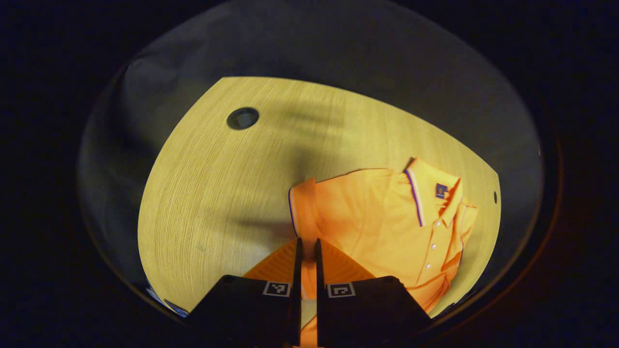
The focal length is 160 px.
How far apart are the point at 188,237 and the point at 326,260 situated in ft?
0.648

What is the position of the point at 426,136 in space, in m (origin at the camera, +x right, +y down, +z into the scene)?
(0.273, -0.106, 0.263)

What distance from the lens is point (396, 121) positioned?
0.867ft

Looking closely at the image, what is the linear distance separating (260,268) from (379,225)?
169mm

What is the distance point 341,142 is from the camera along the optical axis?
8.99 inches

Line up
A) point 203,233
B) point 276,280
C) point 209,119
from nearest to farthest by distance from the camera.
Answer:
point 276,280 < point 203,233 < point 209,119

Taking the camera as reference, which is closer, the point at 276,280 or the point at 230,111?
the point at 276,280

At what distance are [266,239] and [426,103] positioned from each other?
1.389 feet

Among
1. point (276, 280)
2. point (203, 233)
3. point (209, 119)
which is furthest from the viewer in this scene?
point (209, 119)

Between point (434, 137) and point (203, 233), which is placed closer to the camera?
point (203, 233)

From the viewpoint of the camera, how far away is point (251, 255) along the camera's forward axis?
0.163m

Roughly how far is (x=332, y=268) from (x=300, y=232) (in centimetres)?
7.6

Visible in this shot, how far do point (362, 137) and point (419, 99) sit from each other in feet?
0.639

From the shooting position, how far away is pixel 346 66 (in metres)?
0.212

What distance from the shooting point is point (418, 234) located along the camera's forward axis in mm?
186

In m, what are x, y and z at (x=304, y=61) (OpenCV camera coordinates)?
(-0.004, -0.253, 0.216)

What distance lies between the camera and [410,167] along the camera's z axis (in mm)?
220

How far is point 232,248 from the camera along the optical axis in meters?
0.163

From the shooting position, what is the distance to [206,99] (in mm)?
243

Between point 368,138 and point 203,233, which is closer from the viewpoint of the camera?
point 203,233

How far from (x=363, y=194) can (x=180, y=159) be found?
0.298m

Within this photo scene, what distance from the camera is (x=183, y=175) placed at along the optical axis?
187 millimetres

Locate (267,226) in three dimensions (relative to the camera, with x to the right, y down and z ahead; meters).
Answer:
(-0.049, 0.070, 0.178)
